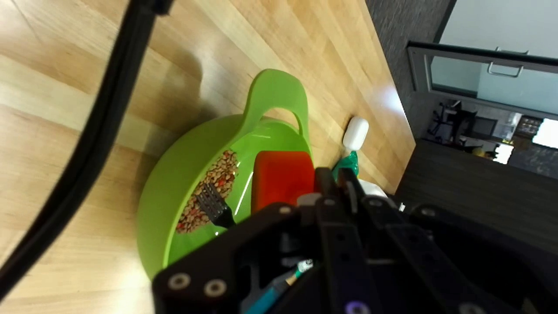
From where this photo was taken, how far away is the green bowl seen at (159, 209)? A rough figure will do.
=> 0.22 metres
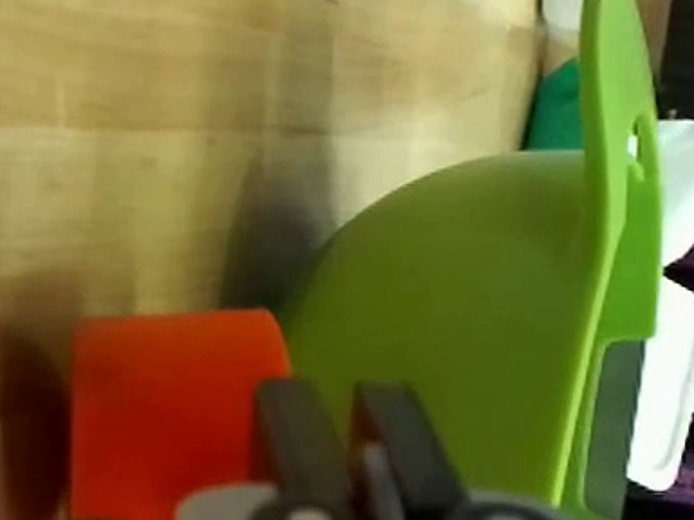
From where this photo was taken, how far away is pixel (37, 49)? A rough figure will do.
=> 0.23 metres
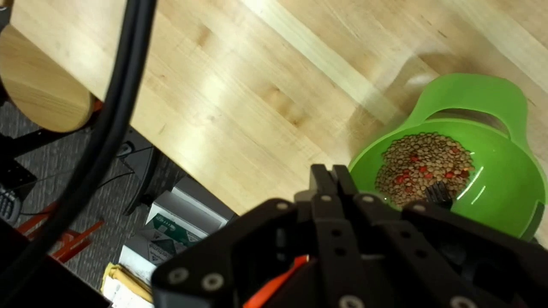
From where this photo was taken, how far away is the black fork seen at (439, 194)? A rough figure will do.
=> 0.38 metres
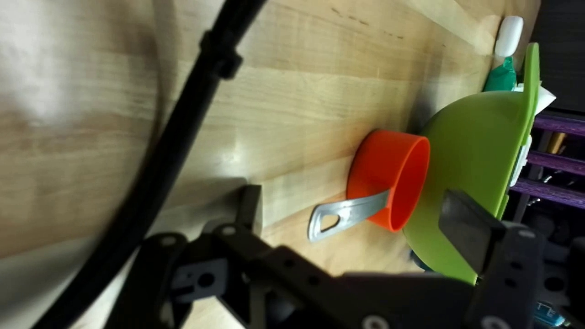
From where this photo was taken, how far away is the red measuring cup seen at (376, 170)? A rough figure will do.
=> 0.23 metres
